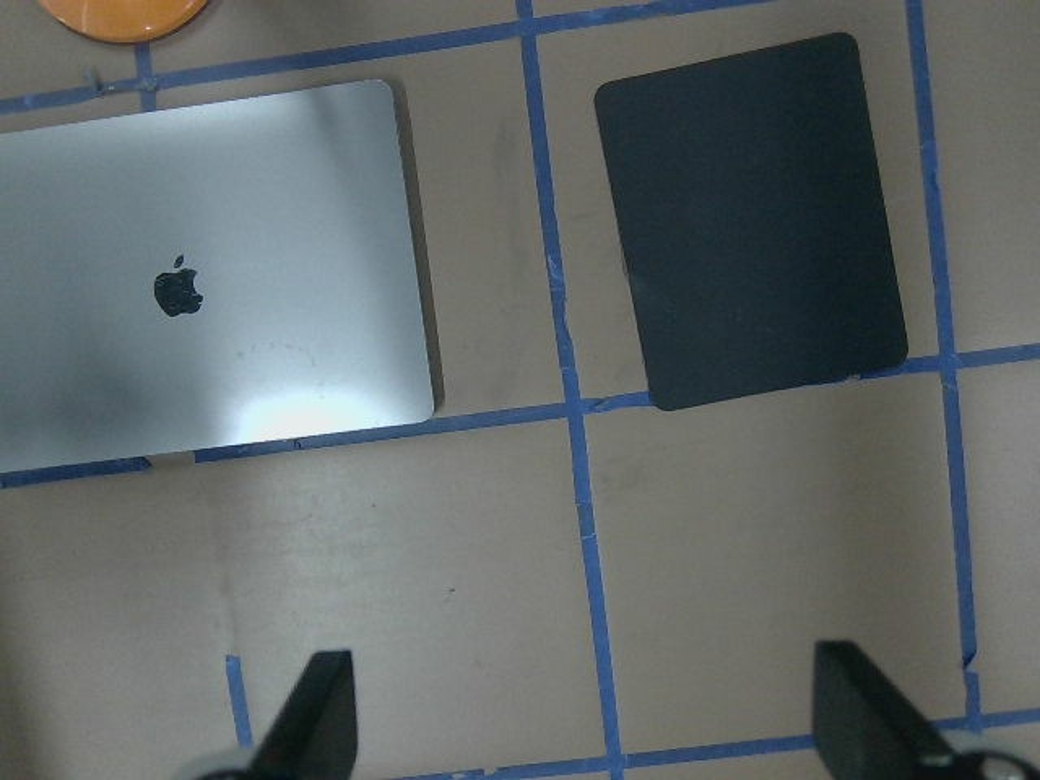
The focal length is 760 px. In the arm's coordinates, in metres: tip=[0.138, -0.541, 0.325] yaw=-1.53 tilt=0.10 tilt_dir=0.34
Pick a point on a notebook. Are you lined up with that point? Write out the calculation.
Notebook: at (213, 277)
Where the gripper would land: (559, 471)
Offset right in the picture: about -0.217 m
Offset up in the picture: about 0.129 m
Picture right, in the arm's axes = (cos(yaw), sin(yaw)) = (cos(-1.53), sin(-1.53)) = (0.041, -0.999)
Picture up, in the arm's axes = (-sin(yaw), cos(yaw)) = (0.999, 0.041)
Move = offset right * picture right + offset up * picture up = -0.217 * (0.041, -0.999) + 0.129 * (0.999, 0.041) = (0.120, 0.222) m
Target = tip + move = (0.138, -0.541) + (0.120, 0.222) = (0.258, -0.319) m
Distance to move = sqrt(0.120^2 + 0.222^2) = 0.252 m
Lined up (within 0.02 m)? 0.252 >= 0.02, so no
